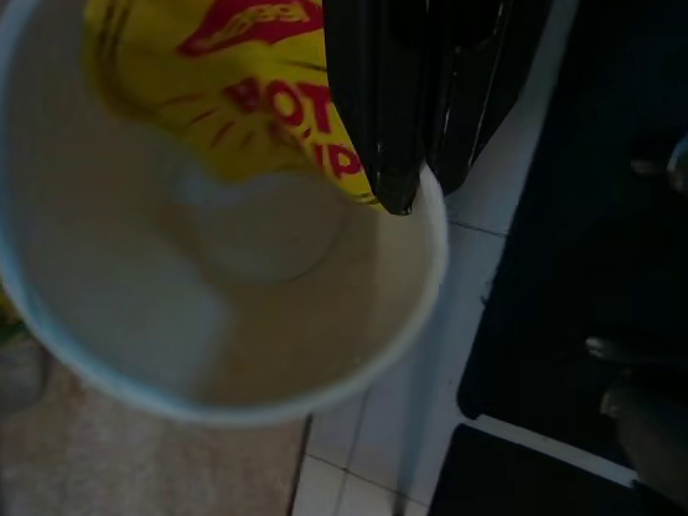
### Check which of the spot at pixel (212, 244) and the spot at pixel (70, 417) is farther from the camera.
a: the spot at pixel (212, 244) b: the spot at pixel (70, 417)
b

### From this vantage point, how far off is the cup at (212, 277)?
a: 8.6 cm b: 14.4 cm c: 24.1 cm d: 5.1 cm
b

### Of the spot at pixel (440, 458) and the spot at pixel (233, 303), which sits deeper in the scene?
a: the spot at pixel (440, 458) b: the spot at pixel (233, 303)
a

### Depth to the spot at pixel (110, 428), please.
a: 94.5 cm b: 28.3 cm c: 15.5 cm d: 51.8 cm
b

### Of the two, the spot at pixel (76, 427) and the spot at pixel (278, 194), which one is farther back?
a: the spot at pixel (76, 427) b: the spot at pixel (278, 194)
a

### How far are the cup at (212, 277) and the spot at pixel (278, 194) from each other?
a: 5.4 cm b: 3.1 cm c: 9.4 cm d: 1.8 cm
b

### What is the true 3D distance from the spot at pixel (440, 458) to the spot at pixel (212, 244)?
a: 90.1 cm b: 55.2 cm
a

